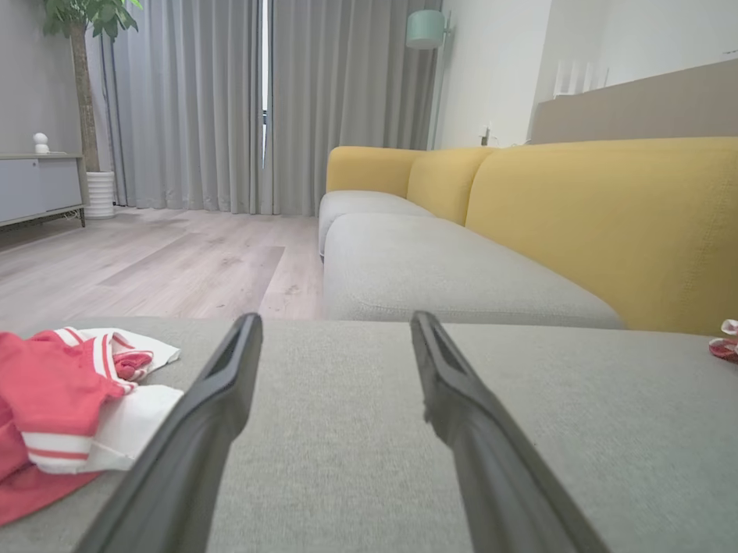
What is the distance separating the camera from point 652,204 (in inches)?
31.34

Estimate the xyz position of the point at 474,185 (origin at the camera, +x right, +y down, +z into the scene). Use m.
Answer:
(0.454, -0.396, 1.721)

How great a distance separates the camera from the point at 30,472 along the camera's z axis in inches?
8.02

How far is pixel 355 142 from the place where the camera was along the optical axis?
368.7 cm

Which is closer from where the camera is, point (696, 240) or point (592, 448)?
point (592, 448)

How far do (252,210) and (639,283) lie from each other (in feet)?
11.303

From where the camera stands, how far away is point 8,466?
0.629 feet

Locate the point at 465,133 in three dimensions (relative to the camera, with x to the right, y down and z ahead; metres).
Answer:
(0.663, -0.995, 2.763)

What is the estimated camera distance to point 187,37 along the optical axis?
326.2 cm

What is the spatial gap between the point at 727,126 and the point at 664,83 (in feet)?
0.930

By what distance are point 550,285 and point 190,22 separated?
3814 mm

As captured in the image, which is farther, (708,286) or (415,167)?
(415,167)

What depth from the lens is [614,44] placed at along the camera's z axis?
176.0cm

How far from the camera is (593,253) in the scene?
3.079ft

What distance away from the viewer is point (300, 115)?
11.683ft

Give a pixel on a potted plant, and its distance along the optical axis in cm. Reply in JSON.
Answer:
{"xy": [84, 91], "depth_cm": 267.4}

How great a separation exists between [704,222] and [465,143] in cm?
221.1

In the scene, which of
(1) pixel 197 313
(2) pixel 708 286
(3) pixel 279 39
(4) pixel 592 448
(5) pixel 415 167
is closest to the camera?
(4) pixel 592 448
